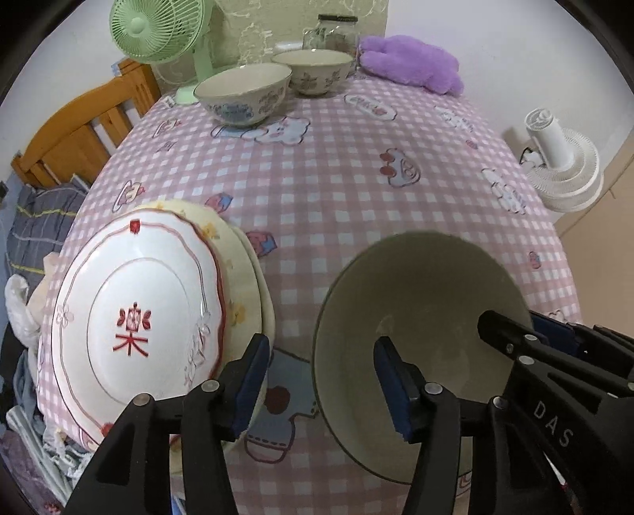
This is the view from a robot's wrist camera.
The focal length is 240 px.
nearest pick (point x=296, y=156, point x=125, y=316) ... point x=125, y=316
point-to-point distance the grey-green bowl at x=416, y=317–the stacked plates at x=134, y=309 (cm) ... 19.7
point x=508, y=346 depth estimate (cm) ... 9.3
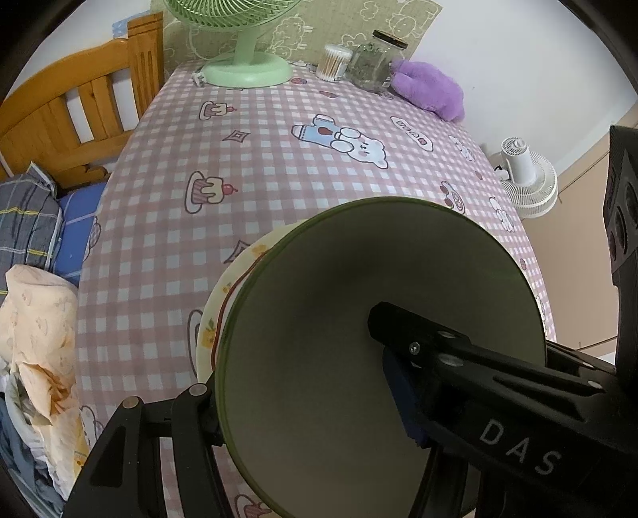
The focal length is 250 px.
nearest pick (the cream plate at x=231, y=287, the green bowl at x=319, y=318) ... green bowl
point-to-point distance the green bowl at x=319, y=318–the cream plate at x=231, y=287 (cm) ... 6.5
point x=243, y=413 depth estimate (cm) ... 6.4
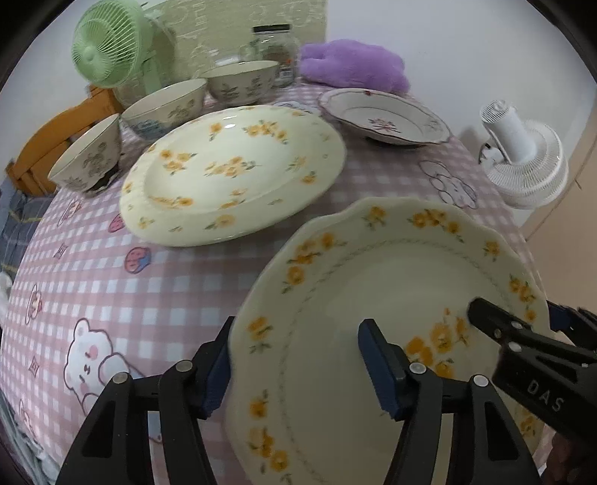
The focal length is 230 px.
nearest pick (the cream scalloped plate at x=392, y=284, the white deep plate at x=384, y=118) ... cream scalloped plate
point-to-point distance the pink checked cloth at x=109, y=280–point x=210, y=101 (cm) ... 36.1
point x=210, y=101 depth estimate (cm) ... 35.3
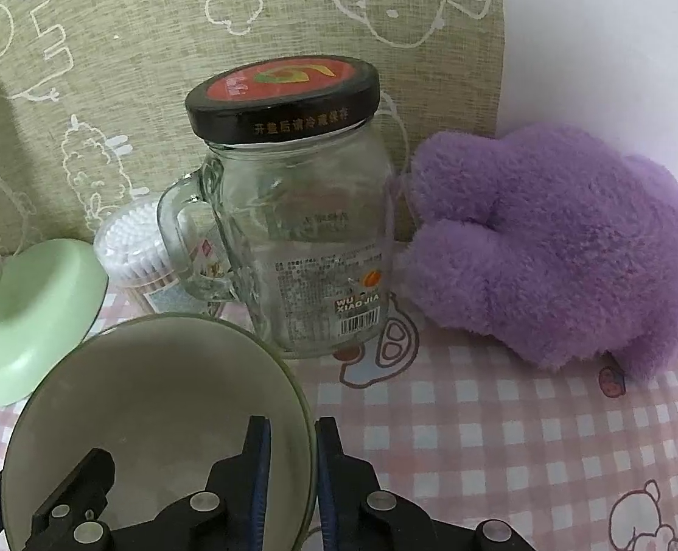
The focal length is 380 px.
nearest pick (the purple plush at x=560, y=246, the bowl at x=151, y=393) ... bowl
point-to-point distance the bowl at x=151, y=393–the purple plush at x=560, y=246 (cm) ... 19.7
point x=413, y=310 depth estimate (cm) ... 22.0
